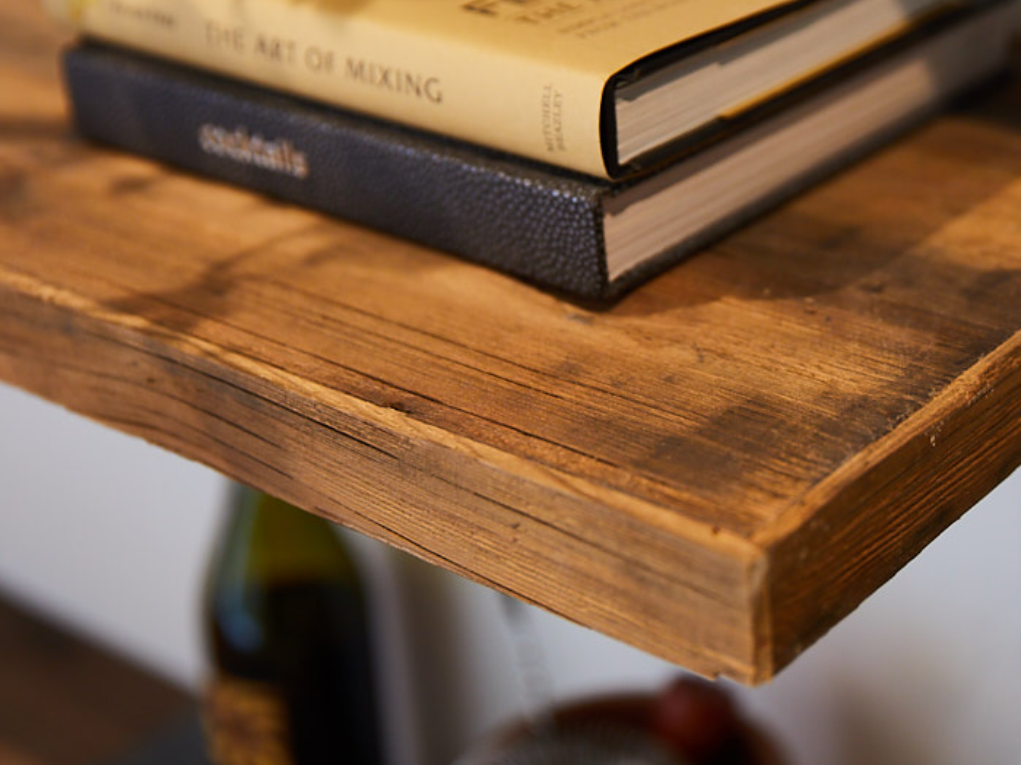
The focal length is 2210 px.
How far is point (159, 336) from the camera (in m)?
0.574
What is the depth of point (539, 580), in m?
0.521
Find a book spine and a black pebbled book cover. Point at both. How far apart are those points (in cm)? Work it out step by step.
Book spine: at (330, 53), depth: about 62.0 cm
Black pebbled book cover: at (427, 167), depth: about 60.4 cm
Offset in the image plane: about 4.3 cm
Depth offset = 62.0 - 60.4 = 1.6 cm
Distance = sqrt(offset in the image plane^2 + depth offset^2) = sqrt(4.3^2 + 1.6^2) = 4.6 cm
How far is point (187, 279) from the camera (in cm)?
60.4
